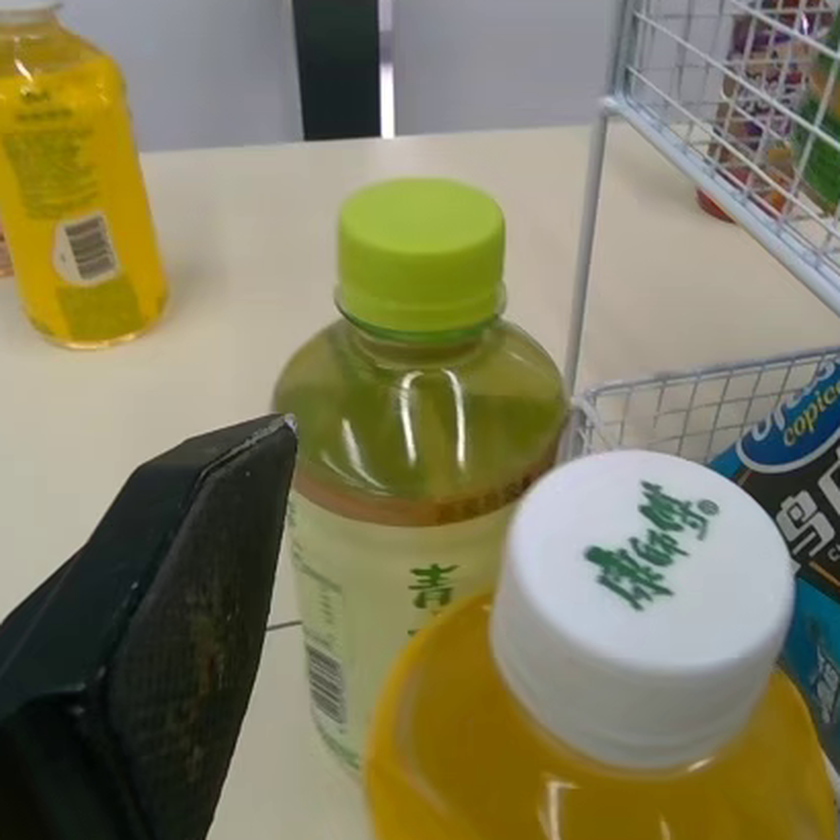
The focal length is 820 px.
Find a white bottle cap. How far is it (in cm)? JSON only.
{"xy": [644, 589], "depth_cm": 7.7}
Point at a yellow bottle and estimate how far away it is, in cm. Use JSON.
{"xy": [39, 101], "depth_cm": 29.6}
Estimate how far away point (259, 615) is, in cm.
8.6
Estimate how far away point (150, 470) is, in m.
0.076
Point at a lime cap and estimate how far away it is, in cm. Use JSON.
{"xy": [421, 240], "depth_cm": 13.3}
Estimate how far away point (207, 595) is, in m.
0.071
